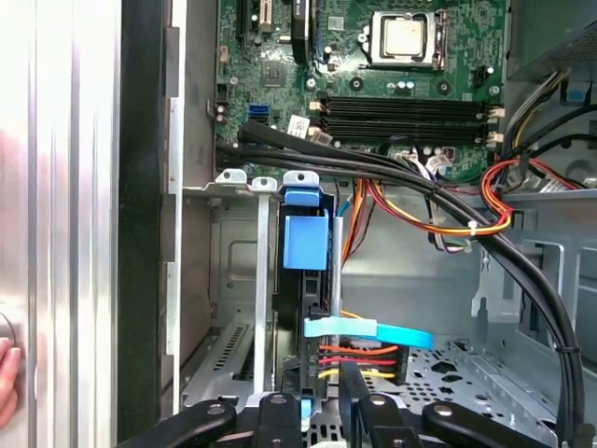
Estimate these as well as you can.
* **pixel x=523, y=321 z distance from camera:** 33 centimeters
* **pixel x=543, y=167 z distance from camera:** 27 centimeters
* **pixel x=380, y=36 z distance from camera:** 31 centimeters
